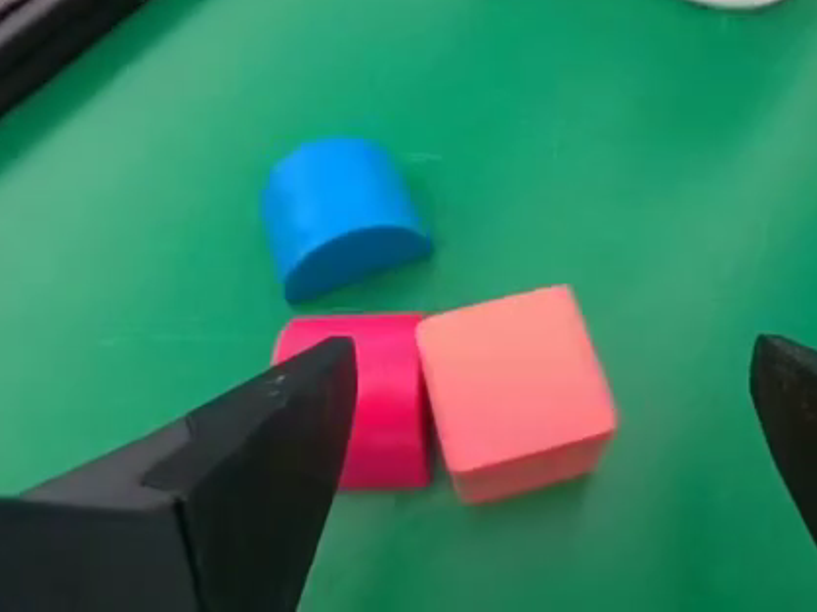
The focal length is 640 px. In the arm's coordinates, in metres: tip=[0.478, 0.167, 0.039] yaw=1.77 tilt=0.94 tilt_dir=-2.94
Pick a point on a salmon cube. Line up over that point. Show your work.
Salmon cube: pixel (513, 388)
Spot straight below the gripper: (552, 376)
Gap right in the image ≈ -0.007 m
Gap up in the image ≈ -0.003 m
Image right, in the arm's axes = (cos(yaw), sin(yaw)) = (cos(1.77), sin(1.77)) = (-0.198, 0.980)
Image up, in the arm's axes = (-sin(yaw), cos(yaw)) = (-0.980, -0.198)
Move = gap right × image right + gap up × image up = -0.007 × (-0.198, 0.980) + (-0.003) × (-0.980, -0.198) = (0.004, -0.006) m
Target = tip + move = (0.478, 0.167) + (0.004, -0.006) = (0.482, 0.161) m
Length of the move = √(0.004² + (-0.006)²) = 0.007 m
Lined up before moving (within 0.02 m)? 0.007 < 0.02, so yes
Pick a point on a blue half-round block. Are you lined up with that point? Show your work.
Blue half-round block: pixel (343, 218)
Spot straight below the gripper: (552, 376)
Gap right in the image ≈ -0.043 m
Gap up in the image ≈ 0.042 m
Image right, in the arm's axes = (cos(yaw), sin(yaw)) = (cos(1.77), sin(1.77)) = (-0.198, 0.980)
Image up, in the arm's axes = (-sin(yaw), cos(yaw)) = (-0.980, -0.198)
Move = gap right × image right + gap up × image up = -0.043 × (-0.198, 0.980) + 0.042 × (-0.980, -0.198) = (-0.033, -0.050) m
Target = tip + move = (0.478, 0.167) + (-0.033, -0.050) = (0.445, 0.117) m
Length of the move = √((-0.033)² + (-0.050)²) = 0.060 m
Lined up (within 0.02 m)? 0.060 ≥ 0.02, so no
